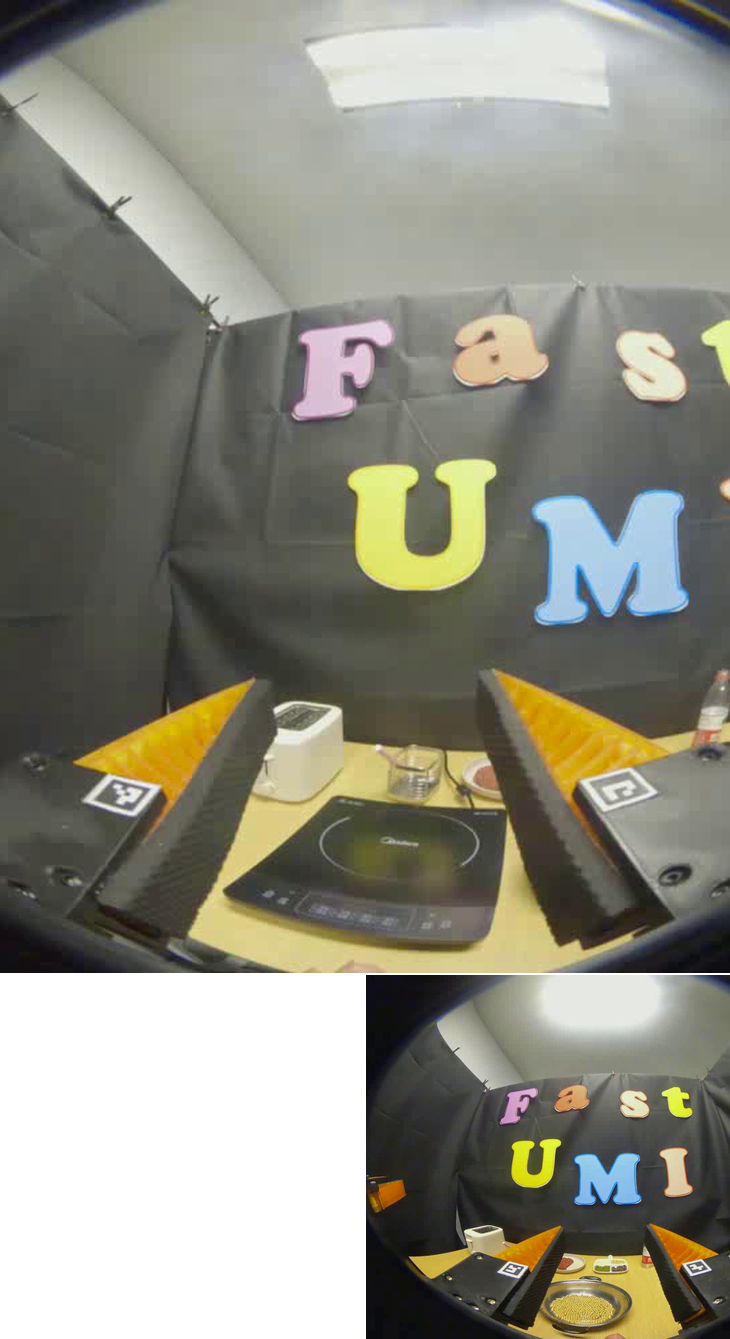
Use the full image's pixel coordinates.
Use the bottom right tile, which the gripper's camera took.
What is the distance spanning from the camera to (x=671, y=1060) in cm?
160.4

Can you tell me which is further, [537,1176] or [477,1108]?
[477,1108]

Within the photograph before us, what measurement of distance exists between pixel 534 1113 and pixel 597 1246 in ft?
3.376

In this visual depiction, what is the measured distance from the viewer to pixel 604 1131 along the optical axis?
874 millimetres

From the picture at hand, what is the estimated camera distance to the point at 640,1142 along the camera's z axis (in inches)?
30.46

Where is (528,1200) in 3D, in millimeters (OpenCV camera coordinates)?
(-131, 288, 940)

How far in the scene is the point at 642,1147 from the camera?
760mm

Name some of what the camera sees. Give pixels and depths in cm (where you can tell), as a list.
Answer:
- divided dish (610,1265): 54.2 cm
- pot (585,1302)
- small plate (570,1263): 62.5 cm

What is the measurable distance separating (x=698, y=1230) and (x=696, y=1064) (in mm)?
2854

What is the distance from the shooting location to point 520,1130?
1106 millimetres

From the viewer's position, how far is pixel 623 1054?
1.929 metres

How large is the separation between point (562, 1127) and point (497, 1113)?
623 millimetres

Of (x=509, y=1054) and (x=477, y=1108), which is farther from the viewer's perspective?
(x=509, y=1054)

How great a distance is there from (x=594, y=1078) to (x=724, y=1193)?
1.218 m

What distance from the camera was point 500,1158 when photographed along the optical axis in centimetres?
110.1

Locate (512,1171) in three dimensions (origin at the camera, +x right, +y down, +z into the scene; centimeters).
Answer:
(-23.4, 10.4, 103.2)

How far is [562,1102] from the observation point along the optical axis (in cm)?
105.2

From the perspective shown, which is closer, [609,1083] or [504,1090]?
[609,1083]
